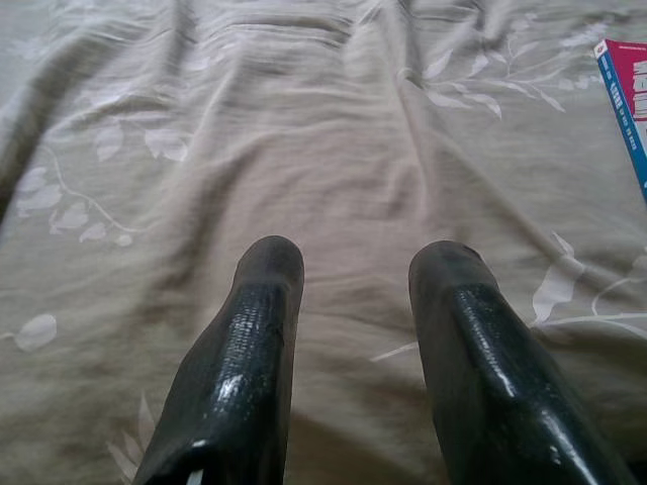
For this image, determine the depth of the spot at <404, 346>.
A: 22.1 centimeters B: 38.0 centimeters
A
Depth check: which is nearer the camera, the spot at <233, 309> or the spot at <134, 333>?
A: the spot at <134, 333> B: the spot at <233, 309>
B
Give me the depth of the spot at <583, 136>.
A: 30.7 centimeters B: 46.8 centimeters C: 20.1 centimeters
A
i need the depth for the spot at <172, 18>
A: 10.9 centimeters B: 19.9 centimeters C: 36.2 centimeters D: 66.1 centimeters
C
